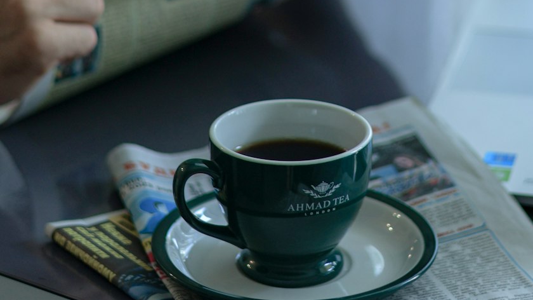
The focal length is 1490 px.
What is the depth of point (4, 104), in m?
1.018
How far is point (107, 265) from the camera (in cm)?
83.9
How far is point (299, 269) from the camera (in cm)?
80.3
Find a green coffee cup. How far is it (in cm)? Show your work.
Position in the image: (285, 187)
Edges: (264, 282), (302, 101)
Size in the image = √((302 - 264)² + (282 - 101)²) = 185 px
True size ≈ 9.9 cm
Depth = focal length × true size / size in the image = 1490 × 9.9 / 185 = 79.7 cm
